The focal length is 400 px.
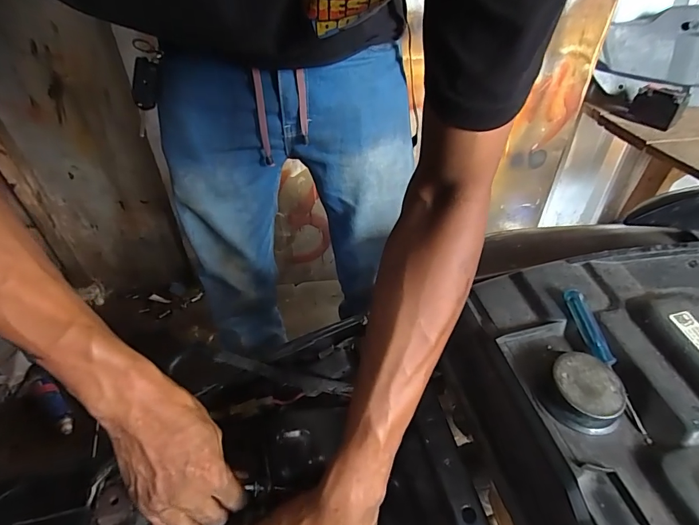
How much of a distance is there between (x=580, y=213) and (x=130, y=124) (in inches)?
61.25

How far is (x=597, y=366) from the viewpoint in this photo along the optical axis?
328 millimetres

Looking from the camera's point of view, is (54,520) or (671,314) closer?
(671,314)

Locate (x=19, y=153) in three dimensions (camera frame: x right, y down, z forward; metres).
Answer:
(-0.837, -0.275, 1.006)

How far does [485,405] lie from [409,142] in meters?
0.420

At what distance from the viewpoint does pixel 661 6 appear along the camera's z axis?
110.9 cm

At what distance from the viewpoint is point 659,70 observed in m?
1.124

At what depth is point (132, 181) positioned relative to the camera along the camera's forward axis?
3.692 ft

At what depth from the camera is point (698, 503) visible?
0.270 meters

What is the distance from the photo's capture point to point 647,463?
0.295 meters

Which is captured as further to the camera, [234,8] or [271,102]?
[271,102]

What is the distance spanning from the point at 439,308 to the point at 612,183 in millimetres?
1545

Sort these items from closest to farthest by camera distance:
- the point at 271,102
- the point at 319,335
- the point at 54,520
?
the point at 319,335, the point at 271,102, the point at 54,520

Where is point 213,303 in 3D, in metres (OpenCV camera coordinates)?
(-0.223, 0.068, 0.653)

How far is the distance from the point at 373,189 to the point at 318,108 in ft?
0.466

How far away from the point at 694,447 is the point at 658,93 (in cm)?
114.6

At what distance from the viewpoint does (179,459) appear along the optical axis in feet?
1.062

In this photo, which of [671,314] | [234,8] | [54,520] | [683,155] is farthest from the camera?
[683,155]

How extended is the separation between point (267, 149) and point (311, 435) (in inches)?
15.10

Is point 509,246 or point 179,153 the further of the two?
point 179,153

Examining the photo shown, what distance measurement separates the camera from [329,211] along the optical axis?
67.7 centimetres

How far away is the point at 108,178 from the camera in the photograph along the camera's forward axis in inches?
43.67

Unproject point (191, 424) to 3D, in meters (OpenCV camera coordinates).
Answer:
(-0.135, 0.139, 0.340)
